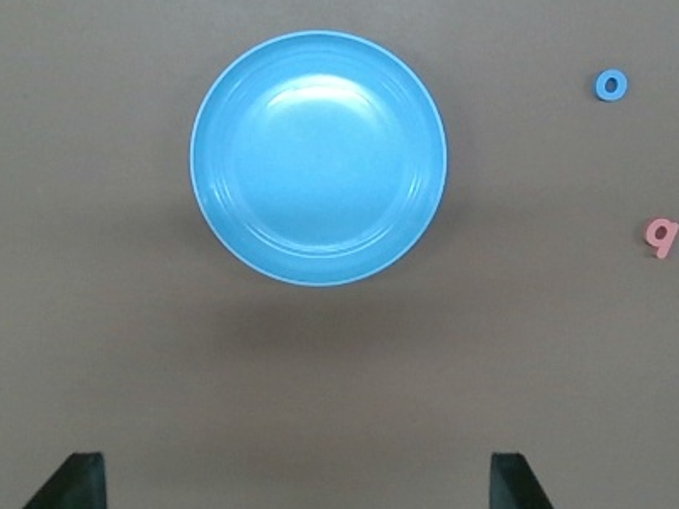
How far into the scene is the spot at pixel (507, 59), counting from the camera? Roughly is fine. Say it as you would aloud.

Fifty-one centimetres

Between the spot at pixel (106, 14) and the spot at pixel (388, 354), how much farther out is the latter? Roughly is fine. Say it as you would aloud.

Seven centimetres

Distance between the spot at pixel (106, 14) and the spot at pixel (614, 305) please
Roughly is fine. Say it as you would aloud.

Forty-eight centimetres

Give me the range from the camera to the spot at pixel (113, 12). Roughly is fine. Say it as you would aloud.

Forty-nine centimetres

